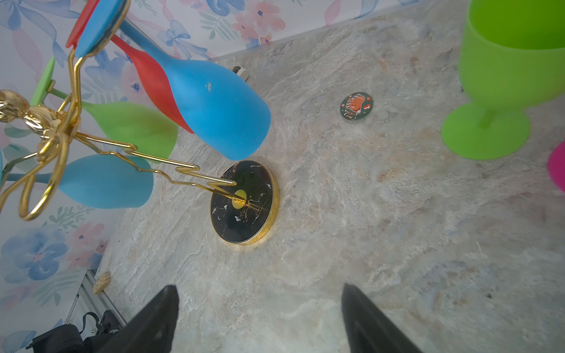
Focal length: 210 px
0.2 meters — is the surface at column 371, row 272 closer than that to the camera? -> No
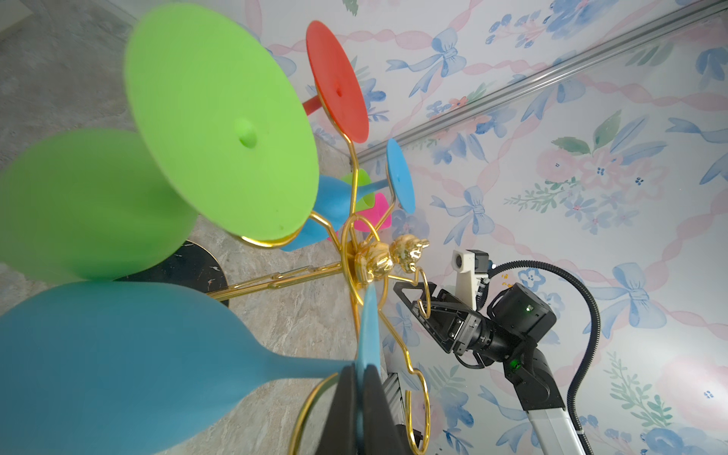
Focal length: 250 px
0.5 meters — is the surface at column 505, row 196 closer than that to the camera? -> No
